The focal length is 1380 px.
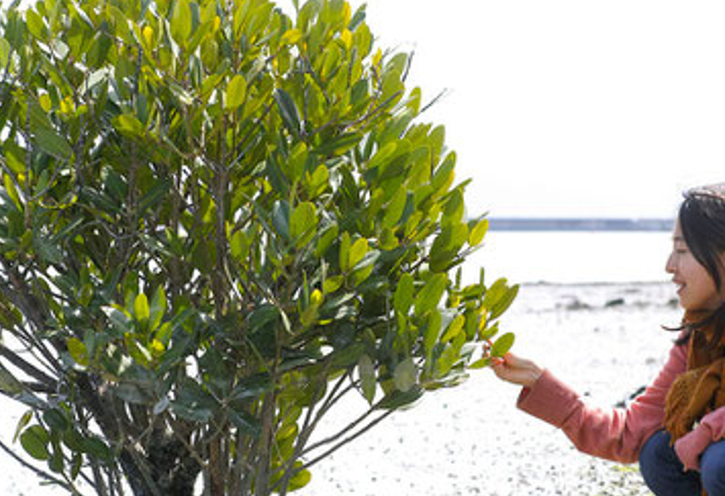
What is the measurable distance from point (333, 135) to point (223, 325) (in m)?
0.69

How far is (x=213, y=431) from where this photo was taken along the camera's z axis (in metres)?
4.58

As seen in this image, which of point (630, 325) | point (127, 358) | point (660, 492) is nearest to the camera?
point (127, 358)

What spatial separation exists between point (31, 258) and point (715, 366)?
90.6 inches

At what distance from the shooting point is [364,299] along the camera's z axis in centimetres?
442

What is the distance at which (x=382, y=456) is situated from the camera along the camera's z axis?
10032mm

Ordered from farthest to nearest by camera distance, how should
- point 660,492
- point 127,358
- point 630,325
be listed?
point 630,325
point 660,492
point 127,358

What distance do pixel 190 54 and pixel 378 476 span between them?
18.1 feet

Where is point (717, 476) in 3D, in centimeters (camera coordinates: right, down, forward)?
(119, 76, 455)

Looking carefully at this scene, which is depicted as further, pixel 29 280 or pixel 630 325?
pixel 630 325

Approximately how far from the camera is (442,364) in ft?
13.8

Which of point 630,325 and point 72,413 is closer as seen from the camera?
point 72,413

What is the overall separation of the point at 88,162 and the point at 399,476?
208 inches

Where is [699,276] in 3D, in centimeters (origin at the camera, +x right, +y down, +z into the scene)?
(114, 10, 465)

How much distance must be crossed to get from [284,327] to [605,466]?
536cm

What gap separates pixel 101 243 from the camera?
4.66m

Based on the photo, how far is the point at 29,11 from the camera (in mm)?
4547

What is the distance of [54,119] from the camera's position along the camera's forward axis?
4413 millimetres

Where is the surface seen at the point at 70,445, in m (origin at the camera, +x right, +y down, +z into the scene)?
(-0.96, 0.65, 4.58)

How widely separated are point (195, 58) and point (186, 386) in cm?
98

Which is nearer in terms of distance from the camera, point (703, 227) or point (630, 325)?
point (703, 227)

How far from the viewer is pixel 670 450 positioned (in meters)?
4.91

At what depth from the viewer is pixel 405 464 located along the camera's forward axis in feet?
31.8
